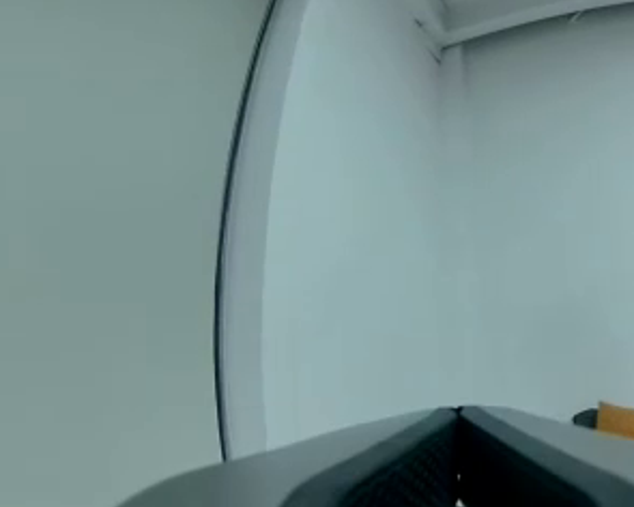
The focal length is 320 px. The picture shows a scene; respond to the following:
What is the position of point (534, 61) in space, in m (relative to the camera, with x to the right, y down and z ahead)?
(1.076, -1.059, 1.285)

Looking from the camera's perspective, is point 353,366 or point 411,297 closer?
point 353,366

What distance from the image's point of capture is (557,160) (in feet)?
3.882

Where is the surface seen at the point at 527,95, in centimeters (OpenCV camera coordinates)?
(102.5, -83.8, 130.6)

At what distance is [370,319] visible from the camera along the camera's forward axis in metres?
1.155

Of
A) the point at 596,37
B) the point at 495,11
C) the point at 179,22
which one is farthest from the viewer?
the point at 495,11

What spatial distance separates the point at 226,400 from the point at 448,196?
134.1cm

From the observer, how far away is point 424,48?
1573 millimetres

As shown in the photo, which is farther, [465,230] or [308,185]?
[465,230]

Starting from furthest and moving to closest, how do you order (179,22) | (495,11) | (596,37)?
(495,11) > (596,37) > (179,22)

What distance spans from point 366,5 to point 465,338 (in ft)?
5.354

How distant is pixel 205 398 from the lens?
96.0 centimetres

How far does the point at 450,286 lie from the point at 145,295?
1.279 metres

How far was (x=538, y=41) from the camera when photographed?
1273 millimetres

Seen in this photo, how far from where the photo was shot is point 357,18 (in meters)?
1.182

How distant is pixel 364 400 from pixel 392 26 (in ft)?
5.398

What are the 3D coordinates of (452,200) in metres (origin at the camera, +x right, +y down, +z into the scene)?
(0.684, -0.276, 1.558)

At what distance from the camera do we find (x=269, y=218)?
0.905 meters

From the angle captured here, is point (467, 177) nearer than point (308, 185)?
No

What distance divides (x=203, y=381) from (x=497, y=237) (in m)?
1.334

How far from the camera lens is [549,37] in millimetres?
1227

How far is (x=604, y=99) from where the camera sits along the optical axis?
101.5 cm

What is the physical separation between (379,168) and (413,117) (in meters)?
0.434
